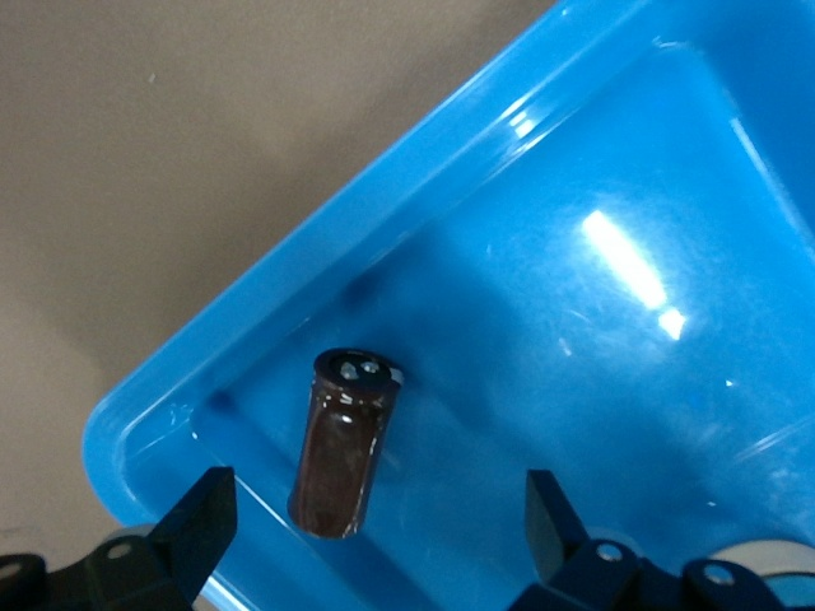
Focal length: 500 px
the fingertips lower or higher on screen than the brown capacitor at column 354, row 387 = lower
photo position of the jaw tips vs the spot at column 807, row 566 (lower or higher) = higher
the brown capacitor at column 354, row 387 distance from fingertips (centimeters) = 4
